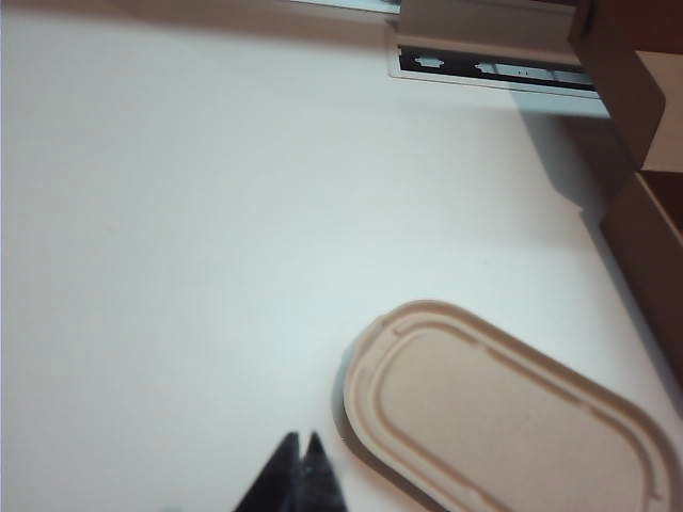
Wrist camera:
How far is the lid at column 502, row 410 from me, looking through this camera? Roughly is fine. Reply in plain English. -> Measured from the camera, the lid at column 502, row 410 is 30 centimeters away.
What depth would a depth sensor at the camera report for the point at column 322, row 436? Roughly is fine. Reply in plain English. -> The image puts the point at column 322, row 436 at a depth of 28 centimeters.
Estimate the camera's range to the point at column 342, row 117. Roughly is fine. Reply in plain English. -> The camera depth at the point at column 342, row 117 is 48 centimeters.
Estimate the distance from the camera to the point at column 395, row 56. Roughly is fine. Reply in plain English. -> The camera's distance to the point at column 395, row 56 comes out to 58 centimeters.
